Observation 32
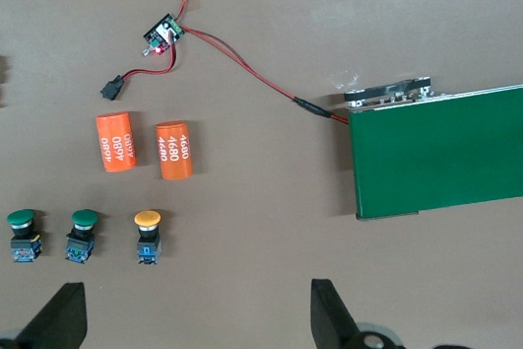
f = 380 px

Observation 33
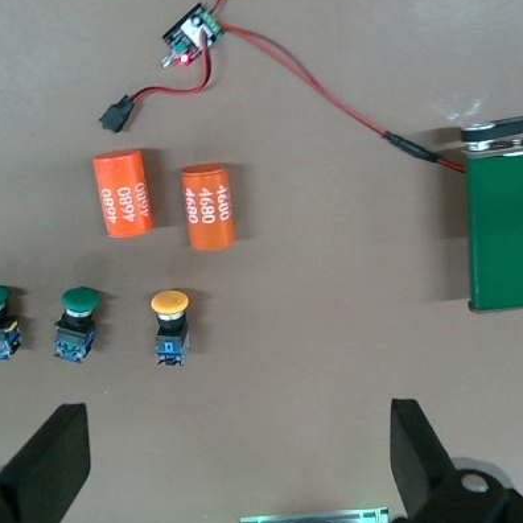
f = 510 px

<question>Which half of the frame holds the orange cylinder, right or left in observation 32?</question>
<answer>Left.</answer>
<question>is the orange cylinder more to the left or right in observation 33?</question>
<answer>Left.</answer>
